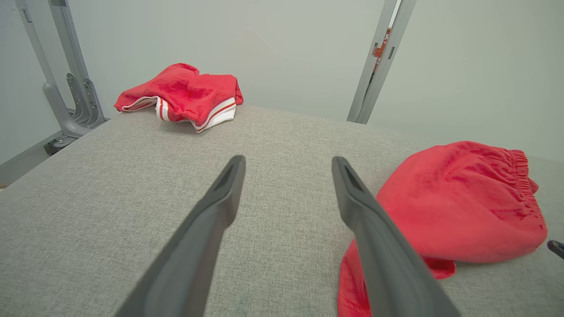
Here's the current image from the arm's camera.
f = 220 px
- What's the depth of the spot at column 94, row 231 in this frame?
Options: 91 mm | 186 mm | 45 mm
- 186 mm
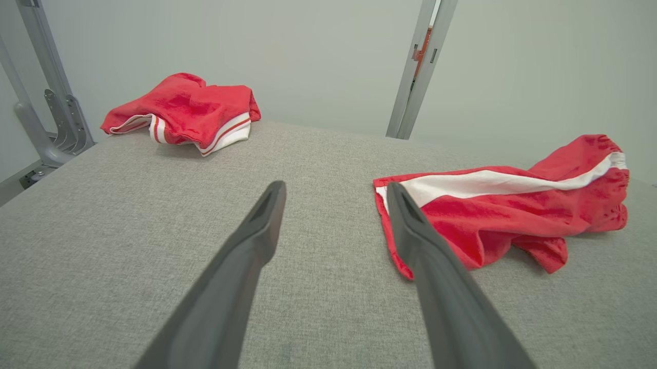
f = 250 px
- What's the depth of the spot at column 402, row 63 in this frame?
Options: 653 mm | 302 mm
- 653 mm
